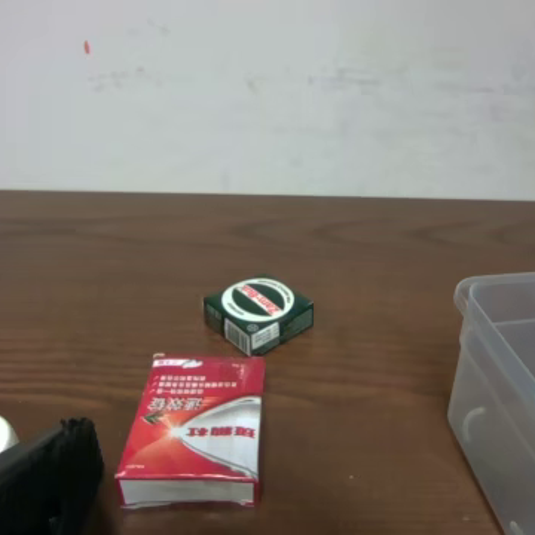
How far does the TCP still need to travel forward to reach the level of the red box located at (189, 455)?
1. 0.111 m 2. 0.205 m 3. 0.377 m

1. 0.111 m

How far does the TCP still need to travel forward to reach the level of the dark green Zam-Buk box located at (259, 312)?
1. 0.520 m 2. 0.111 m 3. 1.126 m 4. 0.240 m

4. 0.240 m

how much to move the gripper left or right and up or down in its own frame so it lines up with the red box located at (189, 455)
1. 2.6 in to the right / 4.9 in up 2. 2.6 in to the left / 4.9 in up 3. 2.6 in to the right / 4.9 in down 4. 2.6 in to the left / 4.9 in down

4. 2.6 in to the left / 4.9 in down

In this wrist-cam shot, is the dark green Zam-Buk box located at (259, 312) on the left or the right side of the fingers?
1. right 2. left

2. left

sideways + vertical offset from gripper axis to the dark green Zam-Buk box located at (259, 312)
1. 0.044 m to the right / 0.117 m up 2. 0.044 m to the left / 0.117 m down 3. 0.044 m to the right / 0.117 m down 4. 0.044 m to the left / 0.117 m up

2. 0.044 m to the left / 0.117 m down

